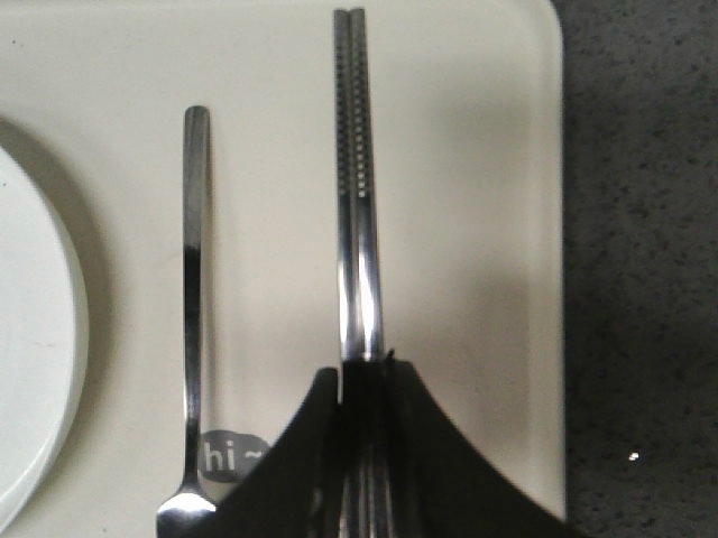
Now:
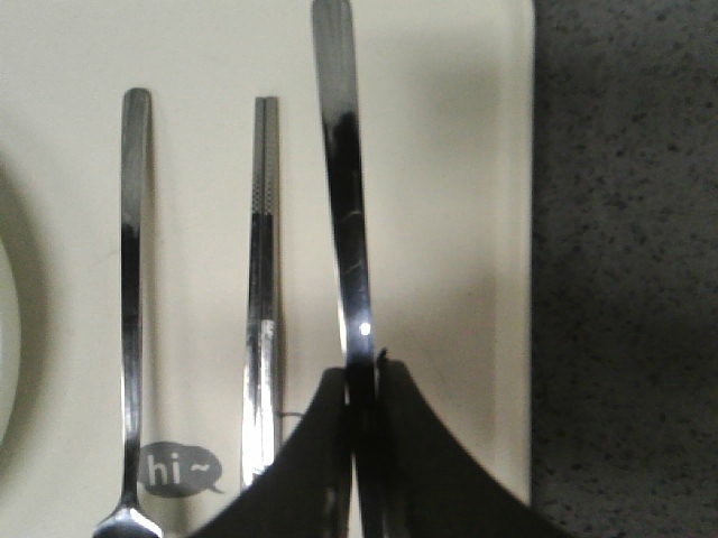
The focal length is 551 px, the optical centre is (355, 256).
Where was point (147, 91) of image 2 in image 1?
[206, 109]
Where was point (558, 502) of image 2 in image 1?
[590, 490]
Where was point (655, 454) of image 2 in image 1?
[681, 444]
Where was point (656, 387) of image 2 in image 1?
[681, 381]
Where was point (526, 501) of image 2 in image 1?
[562, 489]
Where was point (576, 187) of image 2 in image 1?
[602, 196]
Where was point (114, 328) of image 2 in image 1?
[175, 326]
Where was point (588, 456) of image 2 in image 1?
[617, 447]
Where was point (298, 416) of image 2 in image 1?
hidden
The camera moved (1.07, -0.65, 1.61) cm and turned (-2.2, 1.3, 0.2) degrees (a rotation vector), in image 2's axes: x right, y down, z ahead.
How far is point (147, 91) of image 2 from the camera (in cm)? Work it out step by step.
Match in image 1: (206, 109)
Lens distortion: small
Without the rotation = (206, 109) rotated by (2.2, -1.3, -0.2) degrees = (190, 86)
Shift in x = 190 - 147 = 43 px
Pixels from centre = 190 - 355 = -165 px
Depth = (focal length * move right - pixels from centre * move ahead) / shift = (551 * 1.07 - (-165) * 1.61) / 43 = (589.57 - (-265.65)) / 43 = 855.22 / 43 = 19.9 cm
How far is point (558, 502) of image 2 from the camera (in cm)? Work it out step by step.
Match in image 1: (590, 490)
Lens distortion: small
Without the rotation = (590, 490) rotated by (2.2, -1.3, -0.2) degrees = (573, 463)
Shift in y = 463 - 502 = -39 px
Pixels from centre = 463 - 256 = 207 px
Depth = (focal length * move down - pixels from centre * move ahead) / shift = (551 * (-0.65) - 207 * 1.61) / (-39) = (-358.15 - 333.27) / (-39) = -691.42 / (-39) = 17.7 cm
